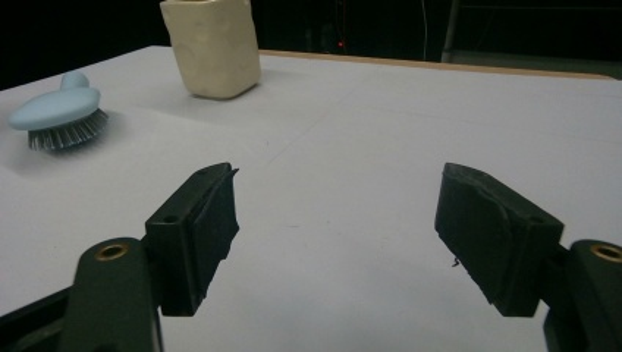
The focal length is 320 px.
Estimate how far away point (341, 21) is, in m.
1.818
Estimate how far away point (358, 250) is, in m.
0.180
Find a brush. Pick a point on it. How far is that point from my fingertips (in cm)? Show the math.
Where the fingertips would meet: at (335, 194), depth ≈ 11.2 cm
Brush: at (60, 116), depth ≈ 27.3 cm
Ahead = object depth - fingertip depth = 27.3 - 11.2 = 16.1 cm
Right of the fingertips ≈ -22.4 cm
Down from the fingertips ≈ -5.8 cm
Distance = √(ahead² + right² + down²) = √(16.1² + (-22.4)² + (-5.8)²) = 28.2 cm
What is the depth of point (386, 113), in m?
0.323
